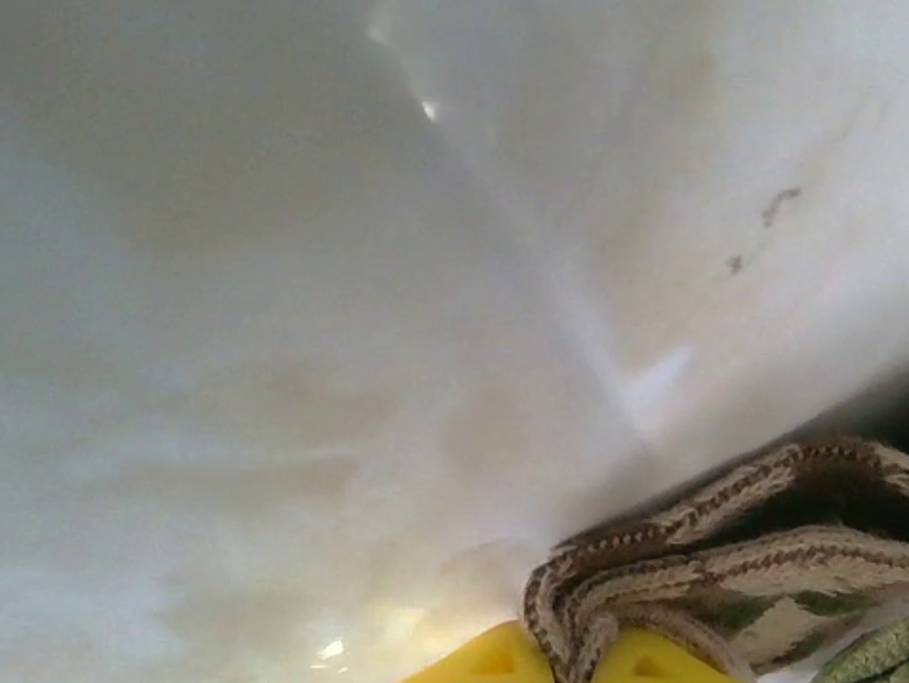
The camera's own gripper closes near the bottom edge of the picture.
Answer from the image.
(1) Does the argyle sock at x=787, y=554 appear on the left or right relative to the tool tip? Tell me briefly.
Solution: Confirmed: right.
